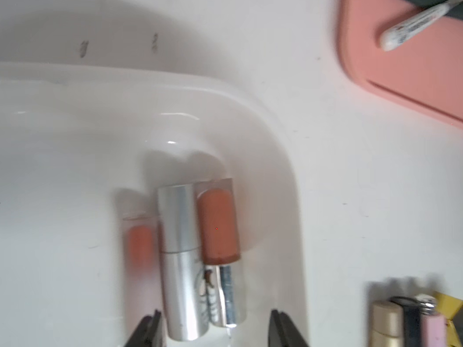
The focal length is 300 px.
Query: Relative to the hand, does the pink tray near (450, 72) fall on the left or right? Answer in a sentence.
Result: The side of the gripper that the pink tray near (450, 72) is on is the right.
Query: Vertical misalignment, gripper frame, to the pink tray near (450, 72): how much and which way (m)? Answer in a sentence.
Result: In the wrist camera image, the vertical offset of the pink tray near (450, 72) from the gripper's pointing line is 0.031 meters up.
